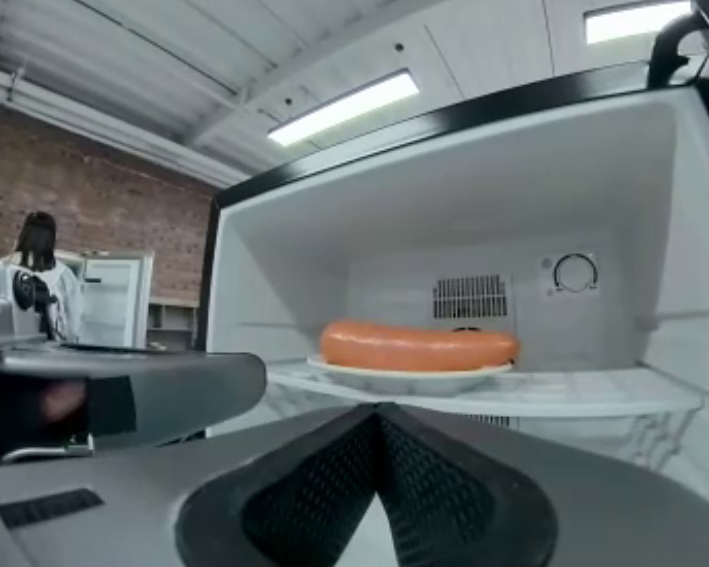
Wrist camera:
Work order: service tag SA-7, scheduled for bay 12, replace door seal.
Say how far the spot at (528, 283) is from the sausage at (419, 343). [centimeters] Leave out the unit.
16

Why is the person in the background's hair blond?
It isn't blond; it's dark.

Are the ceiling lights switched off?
No, the ceiling lights are on.

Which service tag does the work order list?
The work order lists service tag SA-7.

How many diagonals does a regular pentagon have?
A regular pentagon has five diagonals.

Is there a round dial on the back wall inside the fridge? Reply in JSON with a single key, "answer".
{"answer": "yes"}

